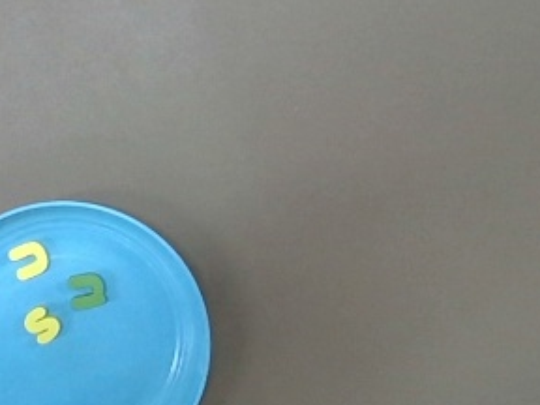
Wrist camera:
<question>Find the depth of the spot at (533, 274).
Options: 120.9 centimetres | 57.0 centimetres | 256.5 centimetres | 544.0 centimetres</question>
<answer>57.0 centimetres</answer>
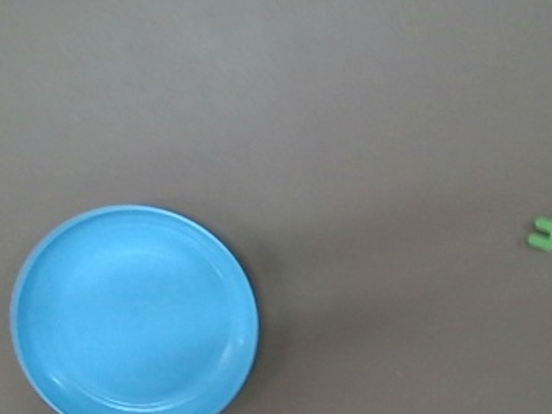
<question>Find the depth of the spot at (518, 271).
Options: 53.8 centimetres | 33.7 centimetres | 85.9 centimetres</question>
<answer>53.8 centimetres</answer>
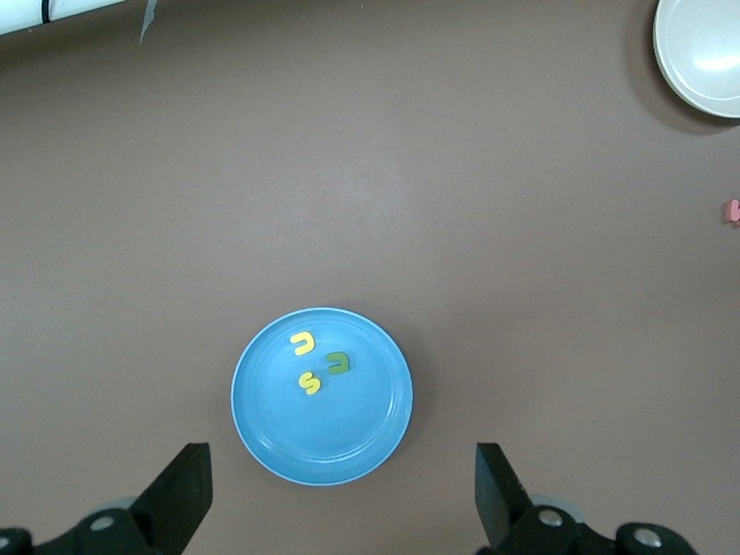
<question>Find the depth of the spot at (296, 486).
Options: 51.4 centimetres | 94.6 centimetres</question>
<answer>51.4 centimetres</answer>
